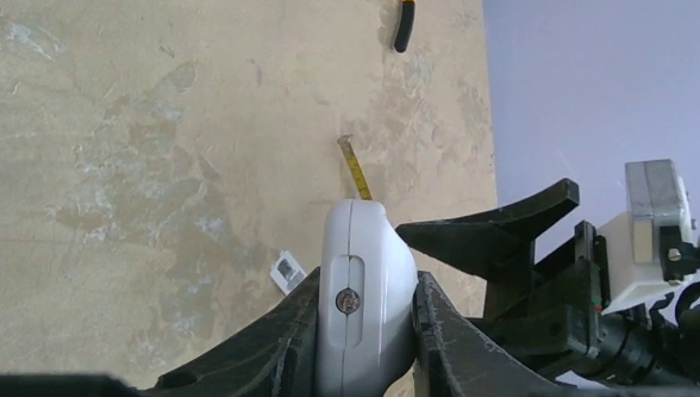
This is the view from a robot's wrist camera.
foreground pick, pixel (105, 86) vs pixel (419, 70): pixel (105, 86)
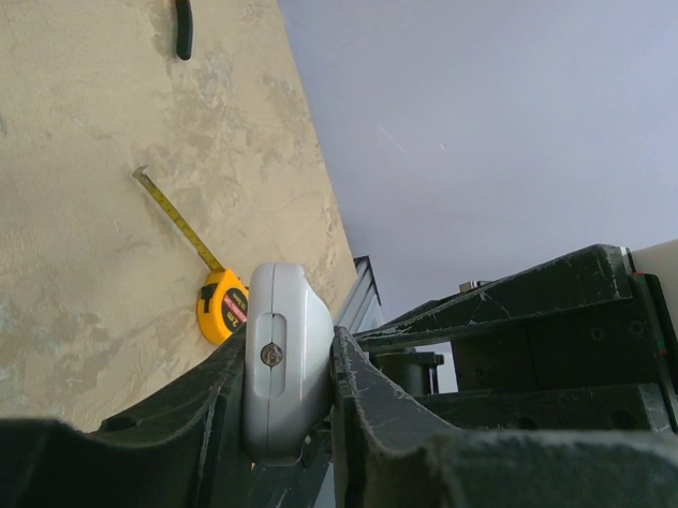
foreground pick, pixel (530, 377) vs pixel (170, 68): pixel (530, 377)
